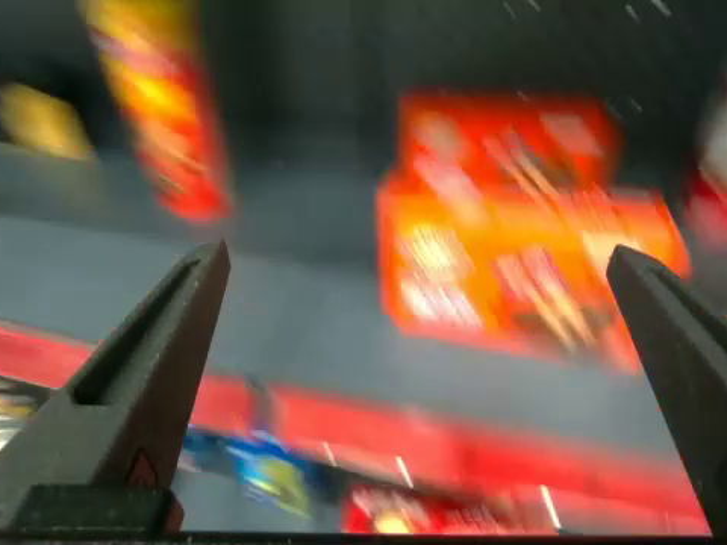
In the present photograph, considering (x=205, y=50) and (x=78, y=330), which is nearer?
(x=78, y=330)

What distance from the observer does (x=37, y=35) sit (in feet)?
1.93

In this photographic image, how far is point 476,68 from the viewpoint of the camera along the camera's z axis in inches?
19.33

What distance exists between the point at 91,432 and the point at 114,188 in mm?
579

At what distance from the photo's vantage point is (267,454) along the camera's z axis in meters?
0.62

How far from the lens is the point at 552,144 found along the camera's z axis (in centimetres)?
48.2

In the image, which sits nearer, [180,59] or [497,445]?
[497,445]

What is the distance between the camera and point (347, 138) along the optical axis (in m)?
0.58

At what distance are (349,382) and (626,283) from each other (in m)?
0.25

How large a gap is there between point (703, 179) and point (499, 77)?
232mm

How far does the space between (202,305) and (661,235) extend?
308 millimetres

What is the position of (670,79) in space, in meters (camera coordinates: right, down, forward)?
(0.295, -0.186, 0.454)

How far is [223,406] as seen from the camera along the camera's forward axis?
362mm

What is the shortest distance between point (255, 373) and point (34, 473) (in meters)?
0.29

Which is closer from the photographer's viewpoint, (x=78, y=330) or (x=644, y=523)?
(x=644, y=523)

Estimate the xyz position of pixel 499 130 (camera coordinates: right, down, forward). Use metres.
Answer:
(0.136, -0.142, 0.485)

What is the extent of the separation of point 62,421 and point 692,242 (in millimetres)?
506

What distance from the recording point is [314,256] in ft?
1.50

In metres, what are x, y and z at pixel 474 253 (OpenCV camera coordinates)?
(0.081, -0.014, 0.353)

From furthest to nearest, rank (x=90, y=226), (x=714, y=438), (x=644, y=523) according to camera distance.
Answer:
(x=90, y=226), (x=644, y=523), (x=714, y=438)

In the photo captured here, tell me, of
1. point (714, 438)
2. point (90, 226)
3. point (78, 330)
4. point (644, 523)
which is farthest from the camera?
point (90, 226)

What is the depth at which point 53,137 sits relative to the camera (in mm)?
631

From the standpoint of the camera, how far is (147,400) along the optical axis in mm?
81
